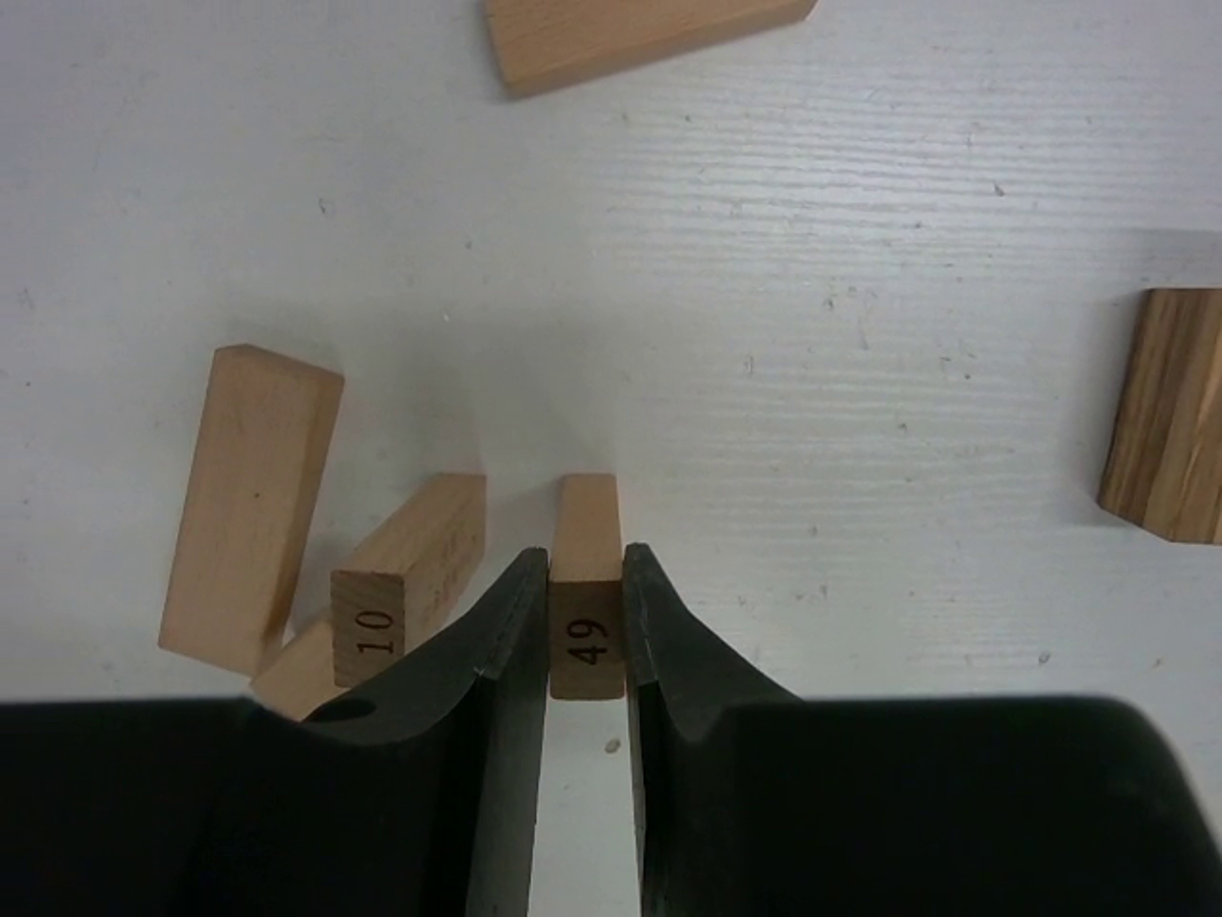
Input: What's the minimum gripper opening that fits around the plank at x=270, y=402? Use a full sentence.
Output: The plank at x=270, y=402 is approximately 32 mm in width.
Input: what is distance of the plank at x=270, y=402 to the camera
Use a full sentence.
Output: The distance from the camera to the plank at x=270, y=402 is 194 mm.
